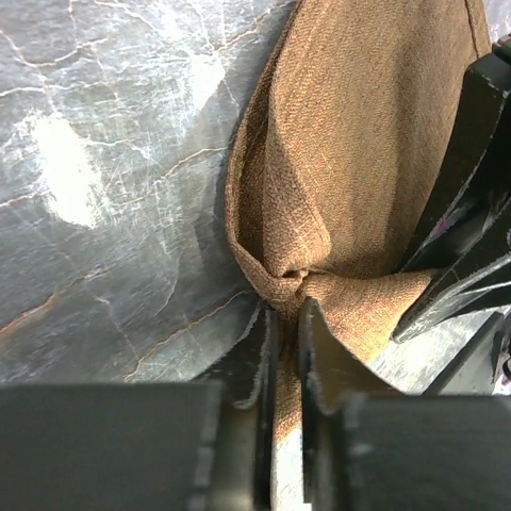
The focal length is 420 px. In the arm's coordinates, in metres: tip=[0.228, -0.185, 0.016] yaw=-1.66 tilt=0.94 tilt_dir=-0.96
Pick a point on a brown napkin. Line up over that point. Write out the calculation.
Brown napkin: pixel (347, 125)
Where the gripper would land: (270, 300)
Gap right in the picture: about 0.042 m
Gap up in the picture: about 0.062 m
Picture right, in the arm's axes = (cos(yaw), sin(yaw)) = (cos(-1.66), sin(-1.66)) = (-0.089, -0.996)
Picture up, in the arm's axes = (-sin(yaw), cos(yaw)) = (0.996, -0.089)
Move = gap right * picture right + gap up * picture up = 0.042 * (-0.089, -0.996) + 0.062 * (0.996, -0.089) = (0.058, -0.047) m
Goal = tip + move = (0.228, -0.185) + (0.058, -0.047) = (0.286, -0.232) m
Length of the move = sqrt(0.058^2 + (-0.047)^2) = 0.075 m
Lined up to begin with (within 0.02 m)? 0.075 >= 0.02, so no
